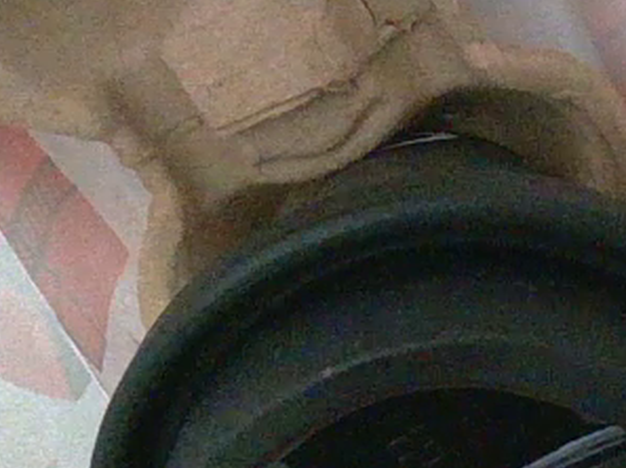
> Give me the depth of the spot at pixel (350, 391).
Seen from the camera, the spot at pixel (350, 391) lies at a depth of 70 mm.
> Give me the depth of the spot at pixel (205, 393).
Seen from the camera, the spot at pixel (205, 393) lies at a depth of 84 mm.
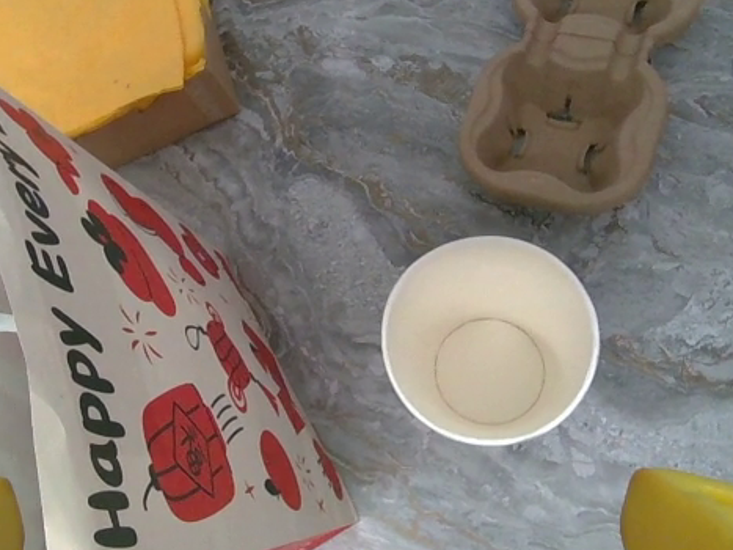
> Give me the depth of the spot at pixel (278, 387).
Seen from the camera, the spot at pixel (278, 387) lies at a depth of 351 mm.
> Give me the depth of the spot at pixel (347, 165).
Seen from the camera, the spot at pixel (347, 165) lies at a depth of 441 mm.
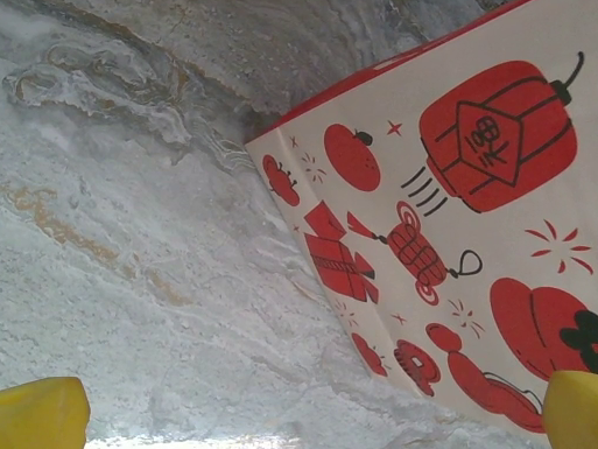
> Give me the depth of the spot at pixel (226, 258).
Seen from the camera, the spot at pixel (226, 258) lies at a depth of 309 mm.
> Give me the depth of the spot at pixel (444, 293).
Seen from the camera, the spot at pixel (444, 293) lies at a depth of 224 mm.
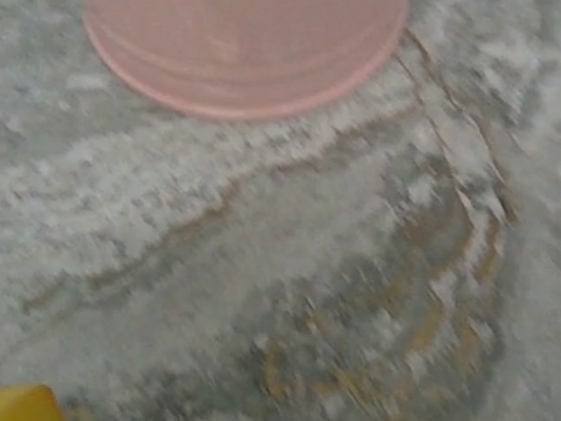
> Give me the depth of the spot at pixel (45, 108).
Seen from the camera, the spot at pixel (45, 108) lies at a depth of 182 mm.
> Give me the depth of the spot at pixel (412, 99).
Seen from the camera, the spot at pixel (412, 99) lies at a depth of 180 mm.
